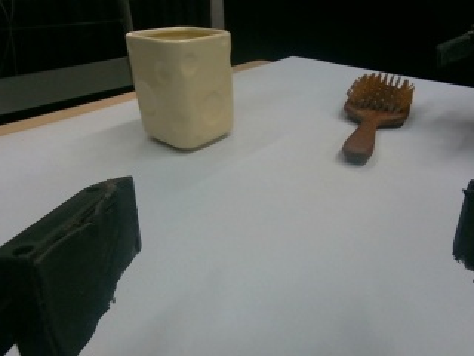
Q1. Does the wooden hairbrush fall short of being as close to the camera as the cup?
A: yes
B: no
A1. A

Q2. Is a rightward move in the image the correct choice for getting from the cup to the wooden hairbrush?
A: no
B: yes
A2. B

Q3. Imagine walking toward the camera from a point far beyond both objects along its line of sight. Which would you reach first, the cup or the wooden hairbrush?
A: the wooden hairbrush
B: the cup
A3. A

Q4. Suppose a coordinate system puts the wooden hairbrush at a lower x than the cup. Toward which image side, left or right, does x increase?
A: right
B: left
A4. B

